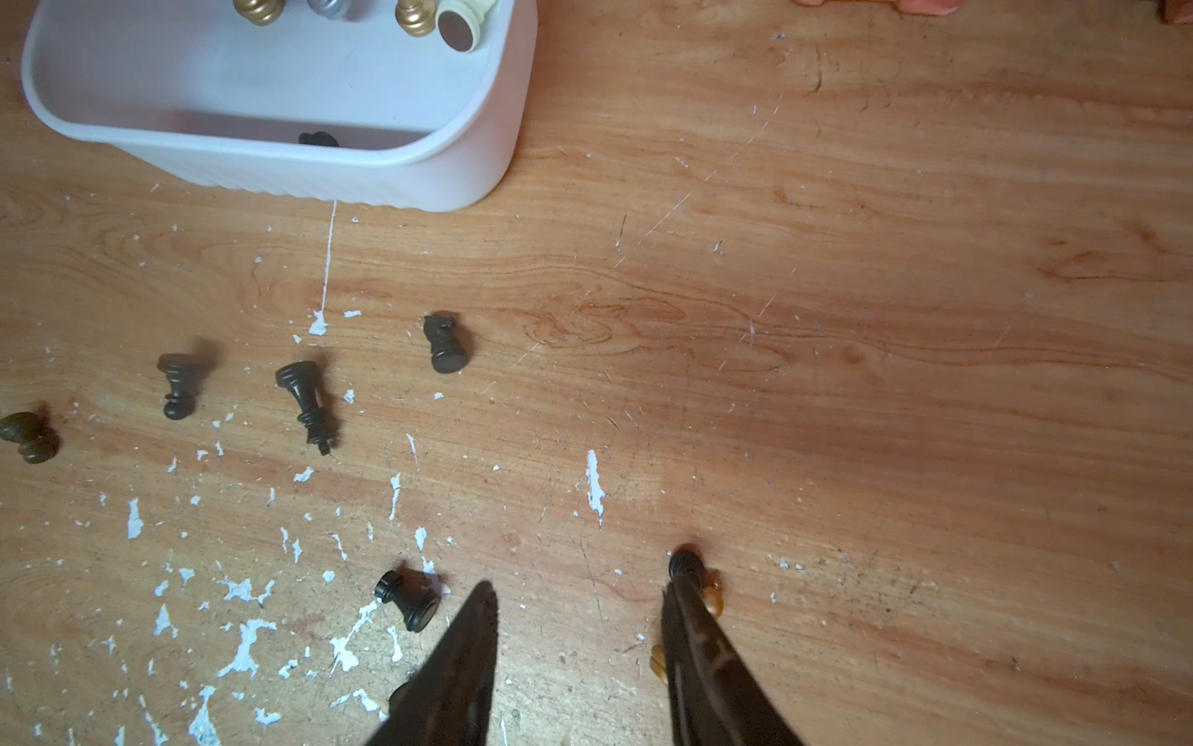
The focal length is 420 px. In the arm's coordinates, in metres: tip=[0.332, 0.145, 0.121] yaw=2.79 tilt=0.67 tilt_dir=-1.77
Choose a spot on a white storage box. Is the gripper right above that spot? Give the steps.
White storage box: pixel (163, 79)
Where the gripper would land: (612, 526)
Offset right in the image ≈ -0.275 m
Offset up in the image ≈ 0.240 m
Image right, in the arm's axes = (cos(yaw), sin(yaw)) = (cos(2.79), sin(2.79)) = (-0.939, 0.344)
Image up, in the arm's axes = (-sin(yaw), cos(yaw)) = (-0.344, -0.939)
Move = offset right · image right + offset up · image up = -0.275 · (-0.939, 0.344) + 0.240 · (-0.344, -0.939) = (0.176, -0.320) m
New position = tip + move = (0.332, 0.145) + (0.176, -0.320) = (0.508, -0.175) m
Length of the move = √(0.176² + (-0.320)²) = 0.365 m
Lined up (within 0.02 m)? 0.365 ≥ 0.02, so no
